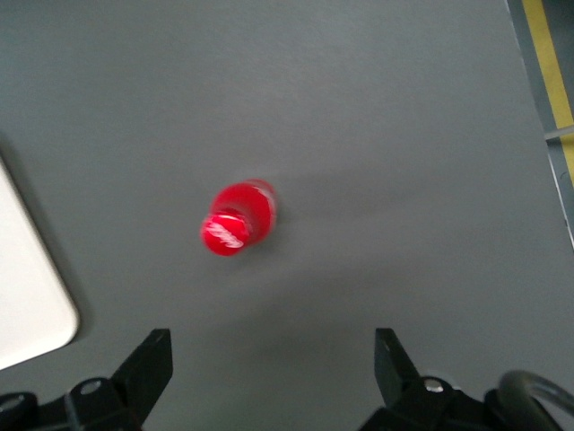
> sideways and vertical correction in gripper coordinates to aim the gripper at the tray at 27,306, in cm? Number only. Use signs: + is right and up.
(-29.5, -8.1)
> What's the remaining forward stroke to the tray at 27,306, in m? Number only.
0.228
